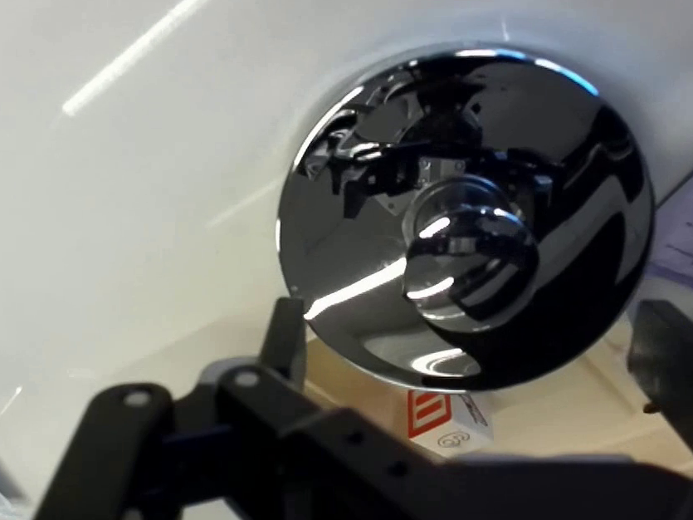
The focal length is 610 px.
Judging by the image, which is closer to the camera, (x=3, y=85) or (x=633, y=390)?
(x=3, y=85)

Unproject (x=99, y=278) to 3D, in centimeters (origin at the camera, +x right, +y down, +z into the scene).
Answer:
(-11.2, 0.8, 27.7)

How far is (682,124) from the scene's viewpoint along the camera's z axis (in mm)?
212

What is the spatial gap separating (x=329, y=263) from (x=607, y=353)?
0.152m

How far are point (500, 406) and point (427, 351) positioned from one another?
106mm

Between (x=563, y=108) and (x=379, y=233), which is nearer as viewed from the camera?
(x=563, y=108)

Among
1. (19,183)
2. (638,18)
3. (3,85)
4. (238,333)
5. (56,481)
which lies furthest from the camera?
(238,333)

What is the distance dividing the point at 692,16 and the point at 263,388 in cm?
17.5

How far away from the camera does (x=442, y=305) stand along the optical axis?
8.11 inches

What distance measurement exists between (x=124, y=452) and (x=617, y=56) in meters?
0.186

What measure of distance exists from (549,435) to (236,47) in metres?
0.270

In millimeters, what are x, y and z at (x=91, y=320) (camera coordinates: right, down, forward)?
(-123, 29, 296)

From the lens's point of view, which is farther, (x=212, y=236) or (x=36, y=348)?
(x=36, y=348)

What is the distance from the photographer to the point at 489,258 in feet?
0.649

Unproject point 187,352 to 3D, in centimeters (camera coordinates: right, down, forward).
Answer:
(-8.0, 4.7, 31.0)

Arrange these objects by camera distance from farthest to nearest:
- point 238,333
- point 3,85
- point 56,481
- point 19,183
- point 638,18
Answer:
point 238,333 > point 19,183 > point 3,85 > point 638,18 > point 56,481

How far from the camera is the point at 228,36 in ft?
0.648

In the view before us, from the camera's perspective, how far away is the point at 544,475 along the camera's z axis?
0.092 metres

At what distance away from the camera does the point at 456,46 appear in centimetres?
19.7

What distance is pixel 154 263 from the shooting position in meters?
0.269

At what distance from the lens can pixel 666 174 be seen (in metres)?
0.227

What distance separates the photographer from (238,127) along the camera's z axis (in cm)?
22.0

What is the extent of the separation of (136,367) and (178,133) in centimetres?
15.0
